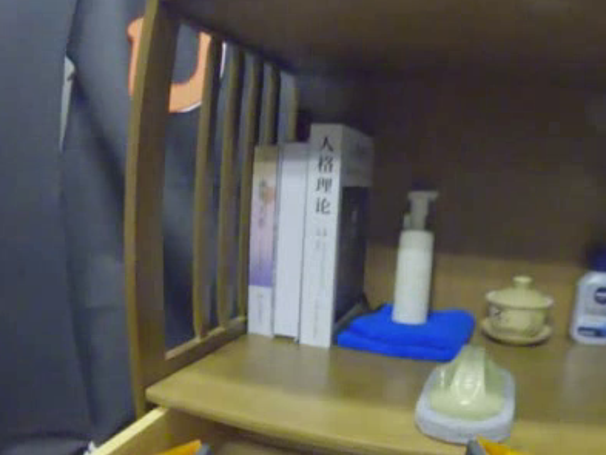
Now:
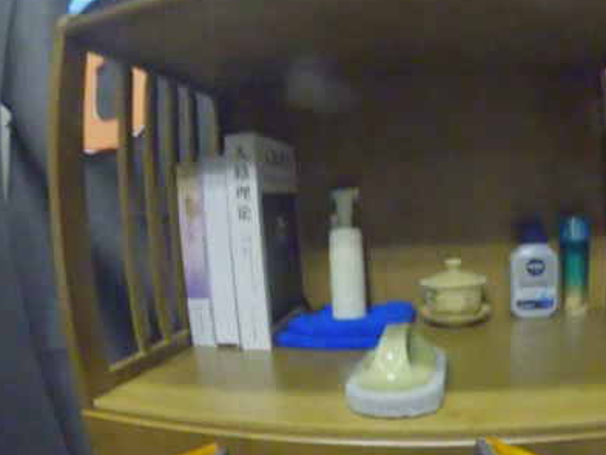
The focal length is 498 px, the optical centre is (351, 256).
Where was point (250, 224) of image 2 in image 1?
[327, 218]
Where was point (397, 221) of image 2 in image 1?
[470, 230]
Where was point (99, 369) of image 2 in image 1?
[155, 353]
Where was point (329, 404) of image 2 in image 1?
[387, 418]
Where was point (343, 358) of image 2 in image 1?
[403, 367]
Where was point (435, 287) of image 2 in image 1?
[501, 304]
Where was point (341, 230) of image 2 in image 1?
[413, 232]
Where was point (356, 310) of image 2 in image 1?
[417, 316]
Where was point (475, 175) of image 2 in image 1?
[556, 192]
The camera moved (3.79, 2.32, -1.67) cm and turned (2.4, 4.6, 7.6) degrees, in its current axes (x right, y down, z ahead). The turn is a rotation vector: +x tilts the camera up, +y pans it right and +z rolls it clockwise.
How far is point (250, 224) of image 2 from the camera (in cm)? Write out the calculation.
In image 1: (327, 218)
Lens distortion: small
With the camera's turn undone = (327, 218) rotated by (-2.4, -4.6, -7.6) degrees = (283, 245)
Shift in x = 283 − 250 = 33 px
Pixels from centre = 283 − 351 = -68 px
Depth = (focal length × move right − pixels from centre × move ahead) / shift = (498 × 3.79 − (-68) × (-1.67)) / 33 = (1887.42 − 113.56) / 33 = 1773.86 / 33 = 53.8 cm
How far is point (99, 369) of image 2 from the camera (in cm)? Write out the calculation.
In image 1: (155, 353)
Lens distortion: too large to triangulate
Depth ≈ 39.6 cm
